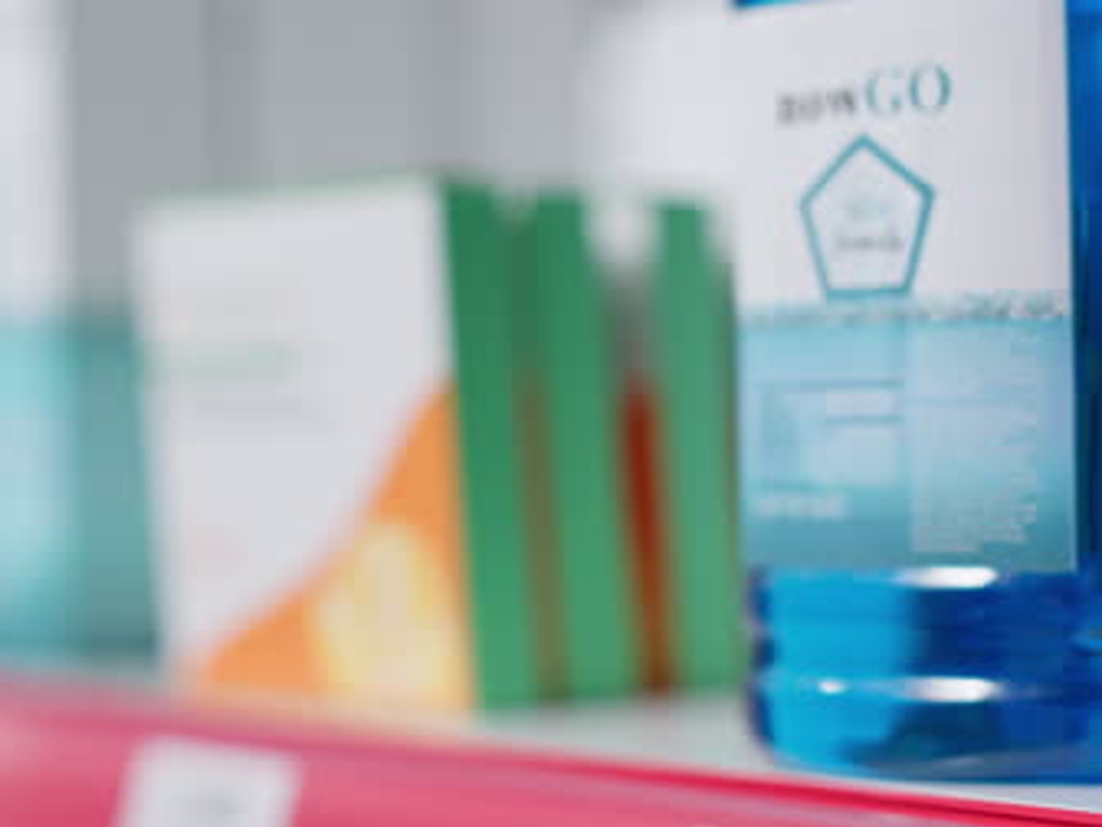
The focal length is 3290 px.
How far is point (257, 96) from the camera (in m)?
0.887
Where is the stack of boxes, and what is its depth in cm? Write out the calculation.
Location: (431, 447)
Edges: (142, 336), (733, 552)
Size in the image = sqrt((733 - 142)^2 + (552 - 336)^2) = 629 px
Real size ≈ 14.0 cm
Distance from the camera = focal length * real size / size in the image = 3290 * 14.0 / 629 = 73.2 cm
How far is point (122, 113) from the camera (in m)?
0.842
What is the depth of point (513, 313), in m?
0.728
